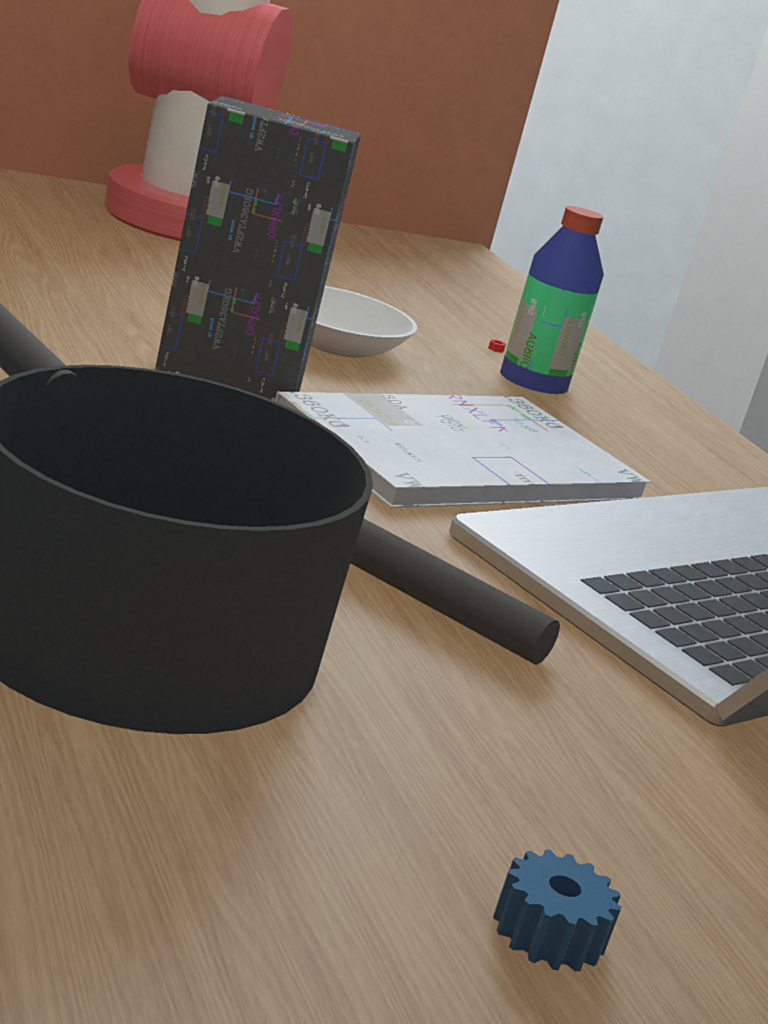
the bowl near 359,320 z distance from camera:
120.1 cm.
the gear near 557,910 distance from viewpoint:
54.0 cm.
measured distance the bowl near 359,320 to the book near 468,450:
25.7 cm.
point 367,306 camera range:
120.5 cm.
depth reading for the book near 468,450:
98.2 cm.
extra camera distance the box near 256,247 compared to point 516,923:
42.2 cm.
